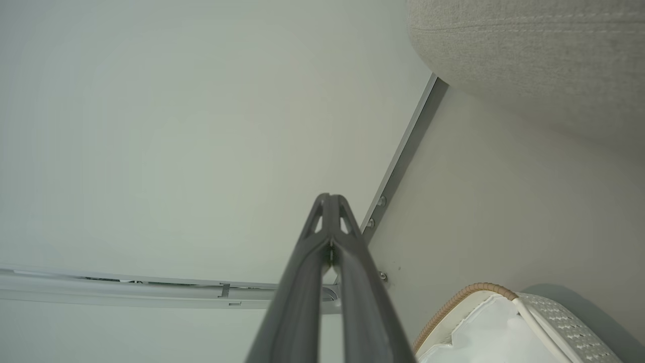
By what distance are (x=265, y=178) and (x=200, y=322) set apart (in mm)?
444

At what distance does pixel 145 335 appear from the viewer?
2.040ft

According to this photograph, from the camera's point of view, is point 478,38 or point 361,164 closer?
point 478,38

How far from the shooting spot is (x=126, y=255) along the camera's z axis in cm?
72.6

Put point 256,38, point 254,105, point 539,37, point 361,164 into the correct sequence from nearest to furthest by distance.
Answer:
1. point 539,37
2. point 256,38
3. point 254,105
4. point 361,164

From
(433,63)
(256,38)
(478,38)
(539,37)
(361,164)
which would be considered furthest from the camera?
(361,164)

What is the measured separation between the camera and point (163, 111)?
55.8 centimetres

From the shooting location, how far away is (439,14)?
9.99 inches

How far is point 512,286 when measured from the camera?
0.439m

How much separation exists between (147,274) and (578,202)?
1.076m

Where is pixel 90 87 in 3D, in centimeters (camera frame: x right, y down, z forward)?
(-49.0, -19.6, 50.1)

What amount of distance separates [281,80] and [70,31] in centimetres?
41.9

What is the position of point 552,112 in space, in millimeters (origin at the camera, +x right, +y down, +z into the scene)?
(214, -63, 223)

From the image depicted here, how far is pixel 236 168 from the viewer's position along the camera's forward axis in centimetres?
66.4

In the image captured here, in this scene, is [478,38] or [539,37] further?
[478,38]

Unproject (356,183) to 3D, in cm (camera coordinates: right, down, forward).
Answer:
(10.4, 1.1, 76.4)

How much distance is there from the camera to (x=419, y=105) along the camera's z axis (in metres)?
0.675

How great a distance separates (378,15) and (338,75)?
6.04 inches

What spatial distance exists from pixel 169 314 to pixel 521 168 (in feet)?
3.043

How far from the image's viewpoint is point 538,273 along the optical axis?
405mm

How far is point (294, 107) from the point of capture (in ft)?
2.022

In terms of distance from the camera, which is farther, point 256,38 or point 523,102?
point 256,38

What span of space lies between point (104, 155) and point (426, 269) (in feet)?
2.782
